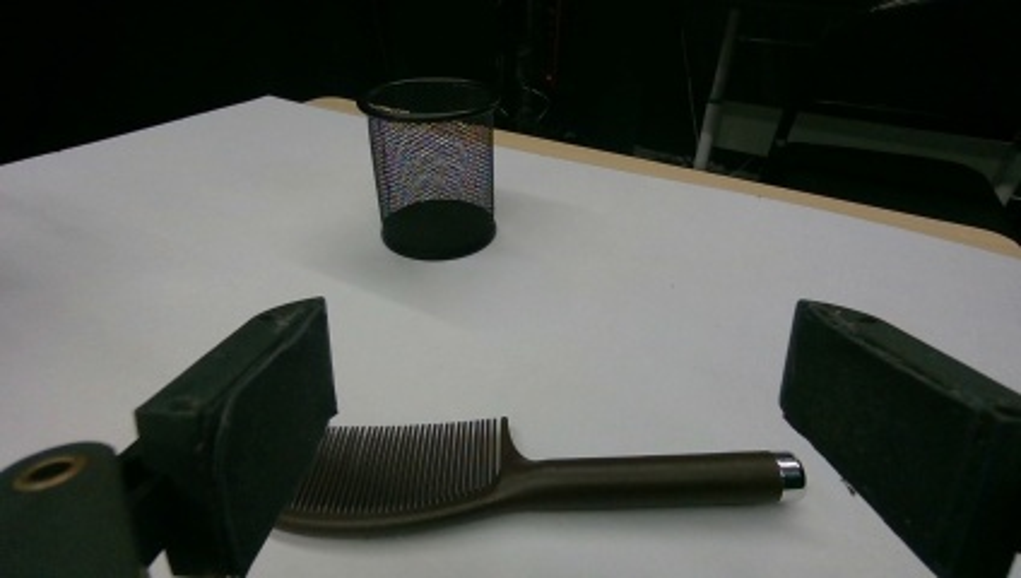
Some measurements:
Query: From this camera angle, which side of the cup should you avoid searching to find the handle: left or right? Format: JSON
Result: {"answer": "left"}
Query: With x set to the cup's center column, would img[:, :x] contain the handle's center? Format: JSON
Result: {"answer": "no"}
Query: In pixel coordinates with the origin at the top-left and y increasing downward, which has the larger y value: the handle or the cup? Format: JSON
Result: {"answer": "the handle"}
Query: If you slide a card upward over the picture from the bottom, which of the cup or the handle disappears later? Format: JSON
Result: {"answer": "the cup"}
